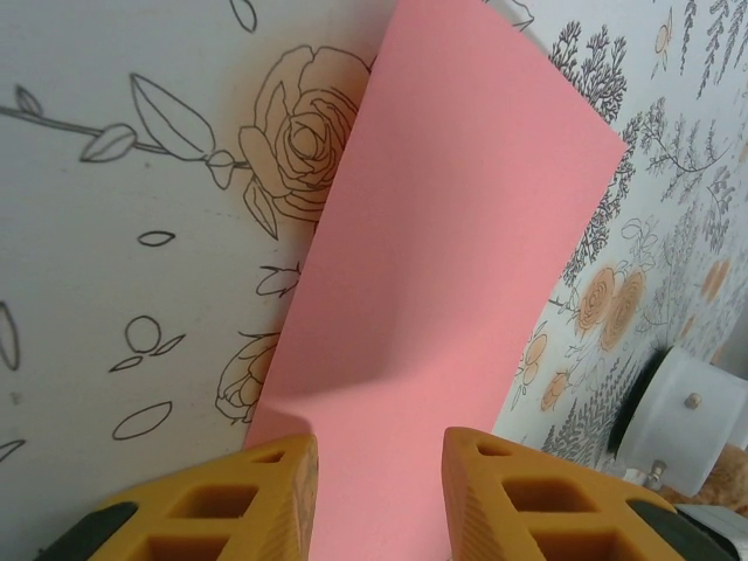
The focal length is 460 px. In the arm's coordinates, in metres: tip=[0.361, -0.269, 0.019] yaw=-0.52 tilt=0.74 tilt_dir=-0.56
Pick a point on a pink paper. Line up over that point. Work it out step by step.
Pink paper: at (444, 269)
Where the gripper would land: (352, 430)
Gap right in the image: about 0.026 m
Gap up in the image: about 0.030 m
Image right, in the arm's axes = (cos(yaw), sin(yaw)) = (cos(-0.52), sin(-0.52)) = (0.868, -0.497)
Image up, in the arm's axes = (-sin(yaw), cos(yaw)) = (0.497, 0.868)
Move = gap right * image right + gap up * image up = 0.026 * (0.868, -0.497) + 0.030 * (0.497, 0.868) = (0.037, 0.013) m
New position = tip + move = (0.361, -0.269) + (0.037, 0.013) = (0.398, -0.256) m
Distance to move = sqrt(0.037^2 + 0.013^2) = 0.039 m
Lined up already (within 0.02 m)? 0.039 >= 0.02, so no
